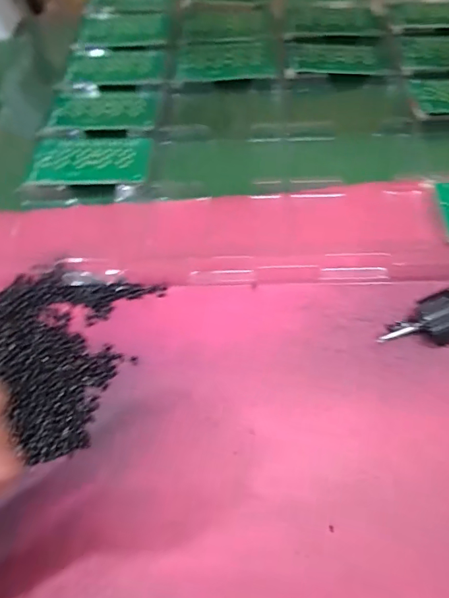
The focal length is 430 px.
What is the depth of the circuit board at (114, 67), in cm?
45.0
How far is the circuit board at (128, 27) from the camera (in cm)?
48.2
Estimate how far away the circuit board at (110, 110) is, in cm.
41.5
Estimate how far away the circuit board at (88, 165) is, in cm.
38.4
